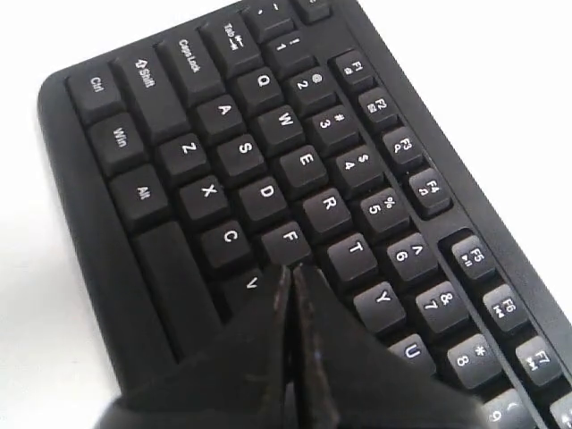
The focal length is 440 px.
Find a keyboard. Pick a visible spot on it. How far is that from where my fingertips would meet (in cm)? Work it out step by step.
Where the fingertips would meet: at (291, 320), depth ≈ 12.0 cm
Keyboard: at (259, 134), depth ≈ 16.9 cm
Ahead = object depth - fingertip depth = 16.9 - 12.0 = 4.9 cm
Right of the fingertips ≈ -1.2 cm
Down from the fingertips ≈ -5.7 cm
Straight-line distance = sqrt(ahead^2 + right^2 + down^2) = sqrt(4.9^2 + (-1.2)^2 + (-5.7)^2) = 7.6 cm
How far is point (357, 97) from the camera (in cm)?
17.4
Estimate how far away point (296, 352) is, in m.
0.103
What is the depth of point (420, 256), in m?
0.155
